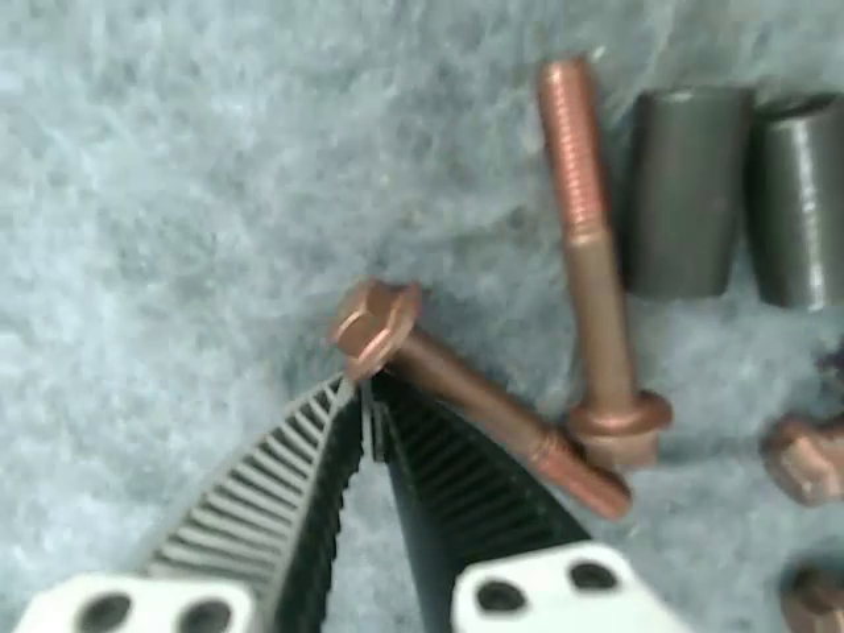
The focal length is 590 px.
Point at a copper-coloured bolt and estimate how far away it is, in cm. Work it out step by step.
Position in the image: (620, 418)
Endpoints: (539, 79), (632, 466)
Apparent size = √((632 − 539)² + (466 − 79)²) = 398 px
Physical size ≈ 7.4 cm
Distance = focal length × physical size / apparent size = 590 × 7.4 / 398 = 11.0 cm
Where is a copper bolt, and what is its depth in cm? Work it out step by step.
Position in the image: (801, 451)
Endpoints: (803, 416), (803, 504)
Apparent size = 504 − 416 = 88 px
Physical size ≈ 1.8 cm
Distance = focal length × physical size / apparent size = 590 × 1.8 / 88 = 12.1 cm
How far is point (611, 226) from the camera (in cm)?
10.8
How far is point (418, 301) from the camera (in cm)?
10.6
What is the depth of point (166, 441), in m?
0.122
